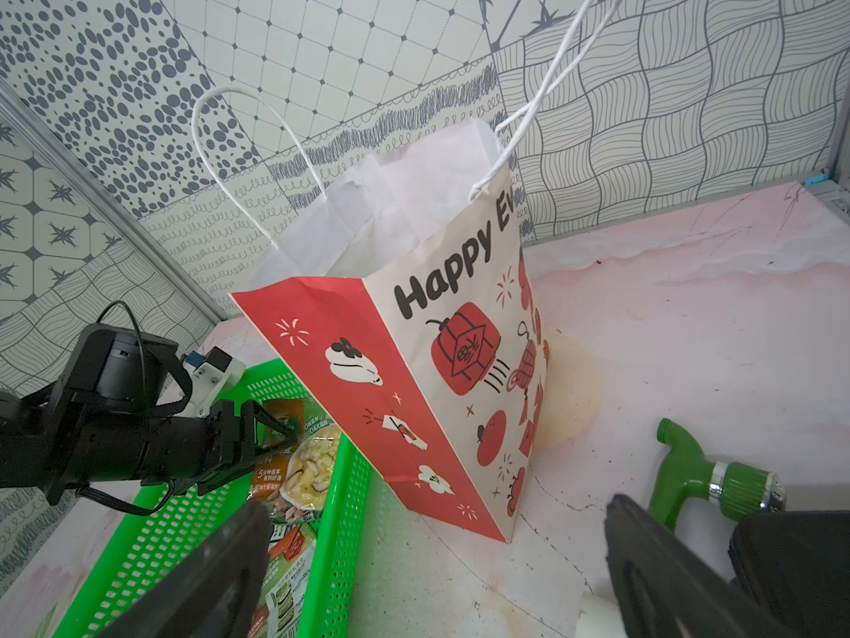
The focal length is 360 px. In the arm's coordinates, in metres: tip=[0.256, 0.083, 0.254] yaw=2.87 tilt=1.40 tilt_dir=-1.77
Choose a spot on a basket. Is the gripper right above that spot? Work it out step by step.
Basket: pixel (151, 543)
Going straight down, the gripper lands: below the image
Error right in the image ~ -0.372 m
Error up in the image ~ 0.103 m
Image right, in the arm's axes = (cos(yaw), sin(yaw)) = (cos(2.87), sin(2.87)) = (-0.963, 0.268)
Image up, in the arm's axes = (-sin(yaw), cos(yaw)) = (-0.268, -0.963)
Move = error right * image right + error up * image up = -0.372 * (-0.963, 0.268) + 0.103 * (-0.268, -0.963) = (0.331, -0.199) m
Goal = tip + move = (0.256, 0.083) + (0.331, -0.199) = (0.587, -0.116) m
Distance to move = sqrt(0.331**2 + (-0.199)**2) = 0.386 m
Lined up (within 0.02 m)? 0.386 >= 0.02, so no
